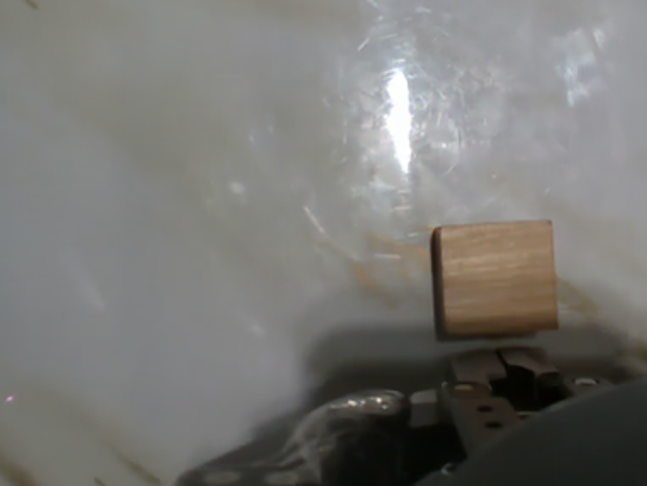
Ignore everything else; how wide is the small block?

~3.3 cm.

What's the depth to the small block?

~20.5 cm.

